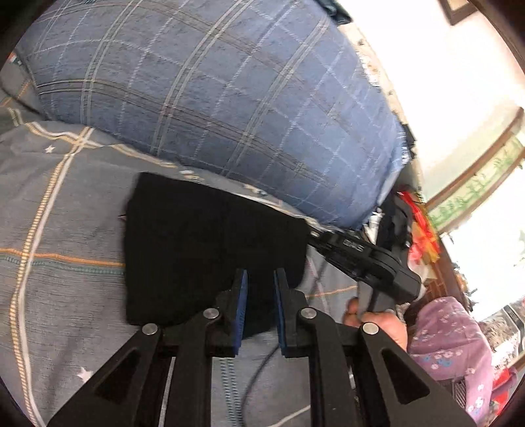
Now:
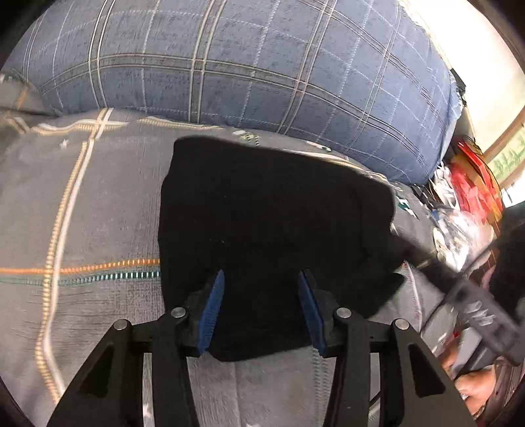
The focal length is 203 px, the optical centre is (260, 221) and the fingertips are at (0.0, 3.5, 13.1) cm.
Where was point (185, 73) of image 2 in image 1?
[156, 113]
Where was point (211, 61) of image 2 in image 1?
[179, 107]
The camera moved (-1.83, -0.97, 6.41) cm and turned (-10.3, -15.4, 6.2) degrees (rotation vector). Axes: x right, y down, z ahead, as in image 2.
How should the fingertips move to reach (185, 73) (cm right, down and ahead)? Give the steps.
In image 1: (156, 113)
Lens distortion: too large to triangulate
Depth ≈ 20.4 cm
Right of the camera ≈ -10.1 cm
Down from the camera ≈ -19.8 cm
From the fingertips = (right, down, depth) − fingertips = (-10.1, -19.8, 20.4) − (0.0, 3.5, 13.1) = (-10.1, -23.3, 7.3) cm
Would the fingertips close on that exact spot? no
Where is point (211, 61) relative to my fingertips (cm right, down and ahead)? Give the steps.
In image 1: (179, 107)
Lens distortion: too large to triangulate
Depth ≈ 20.2 cm
Right of the camera ≈ -6.6 cm
Down from the camera ≈ -21.3 cm
From the fingertips = (right, down, depth) − fingertips = (-6.6, -21.3, 20.2) − (0.0, 3.5, 13.1) = (-6.6, -24.8, 7.1) cm
Would the fingertips close on that exact spot? no
